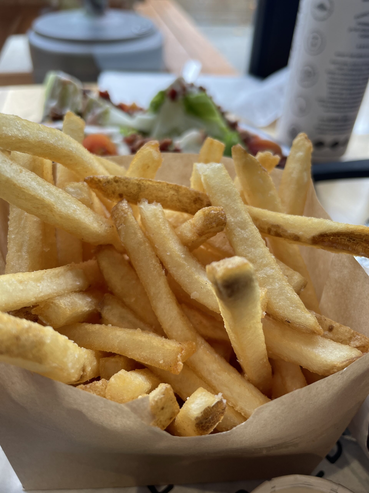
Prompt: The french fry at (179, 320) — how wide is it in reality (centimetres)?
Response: 0.9 cm

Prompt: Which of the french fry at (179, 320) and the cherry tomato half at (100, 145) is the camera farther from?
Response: The cherry tomato half

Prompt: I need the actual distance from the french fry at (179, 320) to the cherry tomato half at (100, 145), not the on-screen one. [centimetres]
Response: 18.6 cm

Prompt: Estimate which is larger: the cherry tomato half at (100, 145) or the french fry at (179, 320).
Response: The french fry

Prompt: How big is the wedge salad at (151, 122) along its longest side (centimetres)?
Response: 17.4 cm

